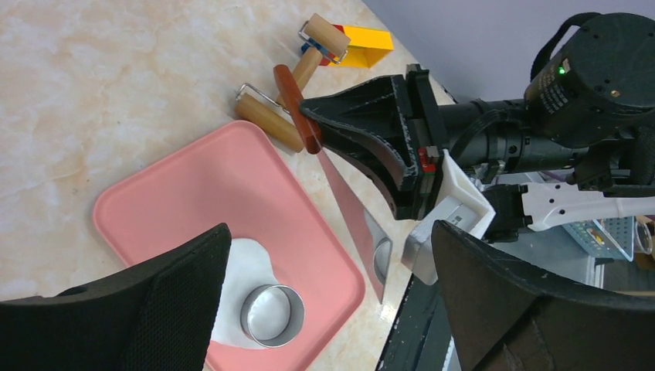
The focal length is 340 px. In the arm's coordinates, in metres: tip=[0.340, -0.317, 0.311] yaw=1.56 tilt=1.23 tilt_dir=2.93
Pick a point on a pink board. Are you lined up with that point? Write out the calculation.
Pink board: pixel (225, 181)
Going straight down, the gripper lands at: (212, 268)
Offset right in the picture ≈ 0.005 m
Offset up in the picture ≈ 0.106 m
Picture right, in the arm's axes = (cos(yaw), sin(yaw)) = (cos(1.56), sin(1.56)) = (0.011, 1.000)
Picture up, in the arm's axes = (-sin(yaw), cos(yaw)) = (-1.000, 0.011)
Move = offset right × picture right + offset up × picture up = 0.005 × (0.011, 1.000) + 0.106 × (-1.000, 0.011) = (-0.106, 0.006) m
Goal = tip + move = (0.340, -0.317) + (-0.106, 0.006) = (0.234, -0.311) m
Distance to move = √((-0.106)² + 0.006²) = 0.106 m
Lined up (within 0.02 m)? 0.106 ≥ 0.02, so no
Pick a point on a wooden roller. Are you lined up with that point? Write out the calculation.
Wooden roller: pixel (251, 108)
Going straight down, the gripper lands at: (212, 268)
Offset right in the picture ≈ 0.023 m
Offset up in the picture ≈ 0.202 m
Picture right, in the arm's axes = (cos(yaw), sin(yaw)) = (cos(1.56), sin(1.56)) = (0.011, 1.000)
Picture up, in the arm's axes = (-sin(yaw), cos(yaw)) = (-1.000, 0.011)
Move = offset right × picture right + offset up × picture up = 0.023 × (0.011, 1.000) + 0.202 × (-1.000, 0.011) = (-0.202, 0.025) m
Goal = tip + move = (0.340, -0.317) + (-0.202, 0.025) = (0.138, -0.292) m
Distance to move = √((-0.202)² + 0.025²) = 0.204 m
Lined up (within 0.02 m)? 0.204 ≥ 0.02, so no
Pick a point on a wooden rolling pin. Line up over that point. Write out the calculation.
Wooden rolling pin: pixel (321, 31)
Going straight down, the gripper lands at: (212, 268)
Offset right in the picture ≈ 0.093 m
Offset up in the picture ≈ 0.308 m
Picture right, in the arm's axes = (cos(yaw), sin(yaw)) = (cos(1.56), sin(1.56)) = (0.011, 1.000)
Picture up, in the arm's axes = (-sin(yaw), cos(yaw)) = (-1.000, 0.011)
Move = offset right × picture right + offset up × picture up = 0.093 × (0.011, 1.000) + 0.308 × (-1.000, 0.011) = (-0.307, 0.096) m
Goal = tip + move = (0.340, -0.317) + (-0.307, 0.096) = (0.033, -0.221) m
Distance to move = √((-0.307)² + 0.096²) = 0.322 m
Already lined up (within 0.02 m)? 0.322 ≥ 0.02, so no
